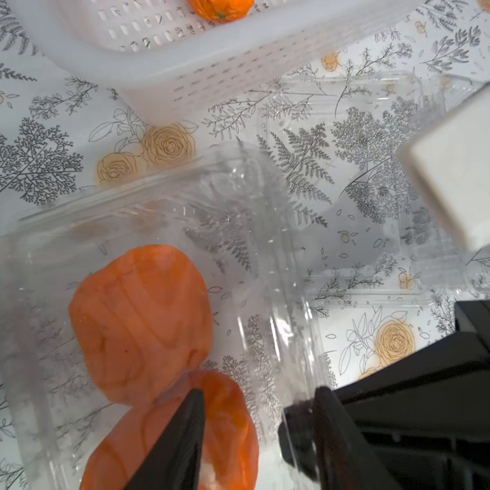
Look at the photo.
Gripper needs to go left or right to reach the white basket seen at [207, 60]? For alignment with the white basket seen at [207, 60], the direction of travel is left.
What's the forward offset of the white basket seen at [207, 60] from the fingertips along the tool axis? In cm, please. The fingertips would come level with the white basket seen at [207, 60] after a forward move of 7.4 cm.
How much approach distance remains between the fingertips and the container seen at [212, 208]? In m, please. The approach depth from the fingertips to the container seen at [212, 208] is about 0.138 m.
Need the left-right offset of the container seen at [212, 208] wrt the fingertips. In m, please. The off-center distance of the container seen at [212, 208] from the gripper centerline is 0.033 m to the left.
